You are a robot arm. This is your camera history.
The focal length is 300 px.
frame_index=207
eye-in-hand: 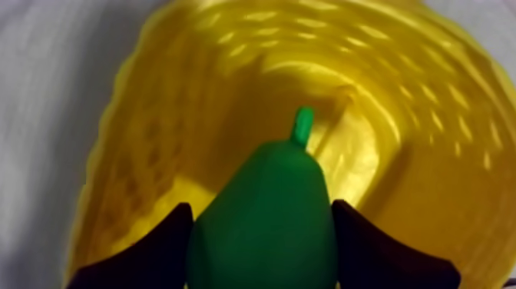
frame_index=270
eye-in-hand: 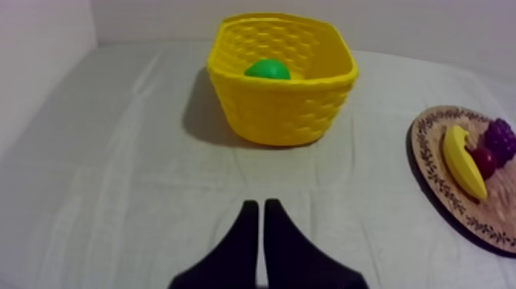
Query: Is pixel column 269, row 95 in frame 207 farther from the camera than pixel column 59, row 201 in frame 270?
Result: no
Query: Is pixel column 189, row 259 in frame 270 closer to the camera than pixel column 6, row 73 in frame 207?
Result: no
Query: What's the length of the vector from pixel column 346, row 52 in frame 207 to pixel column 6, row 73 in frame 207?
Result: 27.9 cm
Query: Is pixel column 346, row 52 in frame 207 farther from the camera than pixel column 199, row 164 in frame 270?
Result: no
